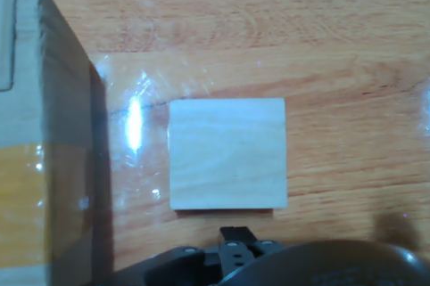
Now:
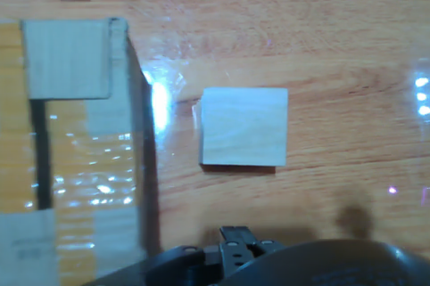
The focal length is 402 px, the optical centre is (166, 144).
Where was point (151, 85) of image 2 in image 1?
[105, 86]
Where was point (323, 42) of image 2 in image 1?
[327, 29]
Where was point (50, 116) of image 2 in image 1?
out of view
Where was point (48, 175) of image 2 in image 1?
out of view
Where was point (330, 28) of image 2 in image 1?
[335, 11]
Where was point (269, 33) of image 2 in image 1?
[258, 18]
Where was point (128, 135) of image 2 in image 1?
[37, 149]
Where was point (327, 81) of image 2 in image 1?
[334, 79]
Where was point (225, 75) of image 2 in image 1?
[201, 72]
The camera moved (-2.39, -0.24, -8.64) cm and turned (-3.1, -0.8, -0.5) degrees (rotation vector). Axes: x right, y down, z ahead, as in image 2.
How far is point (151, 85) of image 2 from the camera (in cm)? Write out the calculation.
In image 1: (105, 86)
Lens distortion: small
With the camera's turn undone = (105, 86) rotated by (3.1, 0.8, 0.5) degrees = (111, 63)
Parallax in x = 111 - 151 = -40 px
Pixels from centre = 111 - 166 = -55 px
Depth = (focal length × move right - pixels from centre × move ahead) / parallax = (402 × (-2.39) - (-55) × (-8.64)) / (-40) = (-960.78 - 475.2) / (-40) = -1435.98 / (-40) = 35.9 cm
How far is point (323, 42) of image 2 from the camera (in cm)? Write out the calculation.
In image 1: (327, 29)
Lens distortion: small
With the camera's turn undone = (327, 29) rotated by (3.1, 0.8, 0.5) degrees = (338, 6)
Parallax in y = 6 - 42 = -36 px
Pixels from centre = 6 - 144 = -138 px
Depth = (focal length × move down - pixels from centre × move ahead) / parallax = (402 × (-0.24) - (-138) × (-8.64)) / (-36) = (-96.48 - 1192.32) / (-36) = -1288.8 / (-36) = 35.8 cm
